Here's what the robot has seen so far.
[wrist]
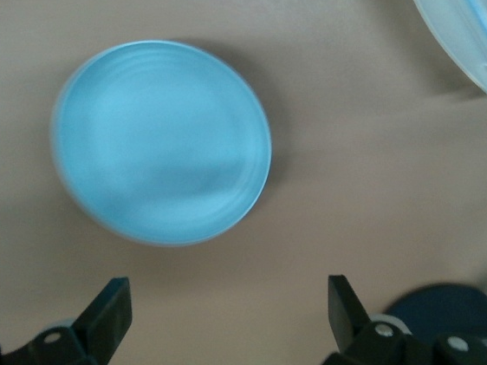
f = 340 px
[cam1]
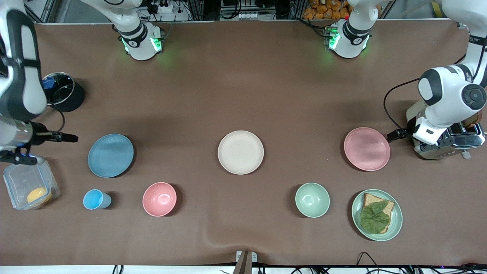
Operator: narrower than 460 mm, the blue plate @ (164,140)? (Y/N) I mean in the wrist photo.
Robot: Y
